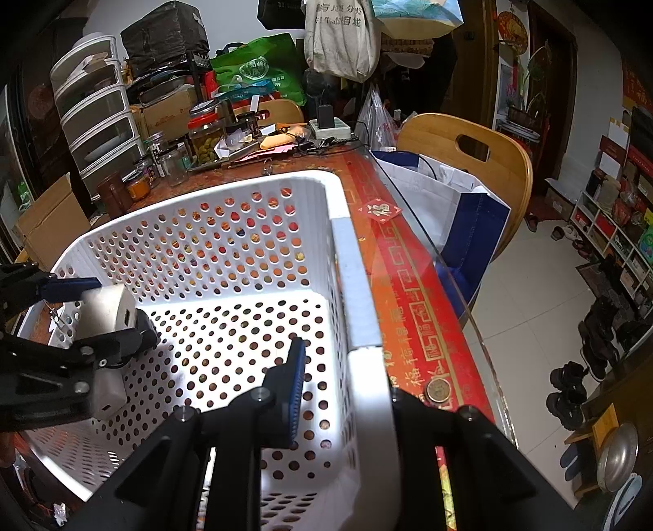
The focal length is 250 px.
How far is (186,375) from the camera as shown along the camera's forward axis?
19.0cm

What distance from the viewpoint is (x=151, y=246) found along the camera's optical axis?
0.652 ft

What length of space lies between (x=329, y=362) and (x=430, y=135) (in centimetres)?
61.6

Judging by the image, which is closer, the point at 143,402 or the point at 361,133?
the point at 143,402

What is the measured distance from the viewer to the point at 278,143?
0.550 meters

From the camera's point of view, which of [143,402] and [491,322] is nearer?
[143,402]

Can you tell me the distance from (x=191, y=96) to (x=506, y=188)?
3.788ft

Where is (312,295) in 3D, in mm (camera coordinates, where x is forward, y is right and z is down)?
(240, -11, 15)

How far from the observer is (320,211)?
177mm

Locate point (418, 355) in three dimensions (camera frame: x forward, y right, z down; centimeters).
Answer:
(20.0, 8.2, 6.5)

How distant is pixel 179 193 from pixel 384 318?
548 mm

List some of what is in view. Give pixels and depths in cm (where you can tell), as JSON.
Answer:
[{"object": "cardboard box", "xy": [49, 225]}, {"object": "coin", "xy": [438, 390], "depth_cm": 17.3}, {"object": "power strip", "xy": [330, 127], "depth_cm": 59.6}, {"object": "blue-white bag", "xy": [460, 195], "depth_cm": 39.5}, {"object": "white perforated basket", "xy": [350, 286], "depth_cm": 9.5}]

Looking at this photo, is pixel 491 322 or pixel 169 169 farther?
pixel 491 322

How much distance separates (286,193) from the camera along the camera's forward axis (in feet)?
0.591

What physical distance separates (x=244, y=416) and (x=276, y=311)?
163 millimetres

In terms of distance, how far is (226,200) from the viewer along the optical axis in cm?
18.1

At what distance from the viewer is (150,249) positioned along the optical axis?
20.0 centimetres

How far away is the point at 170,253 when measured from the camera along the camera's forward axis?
20.7cm
